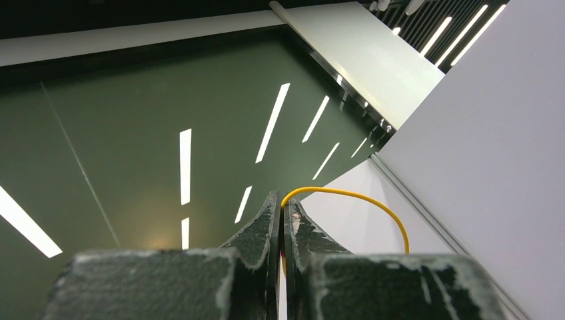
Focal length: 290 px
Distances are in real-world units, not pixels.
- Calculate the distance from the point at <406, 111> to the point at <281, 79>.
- ~731 millimeters
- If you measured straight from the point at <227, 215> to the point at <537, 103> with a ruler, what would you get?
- ~902 millimeters
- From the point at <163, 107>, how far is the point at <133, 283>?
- ~1225 millimeters
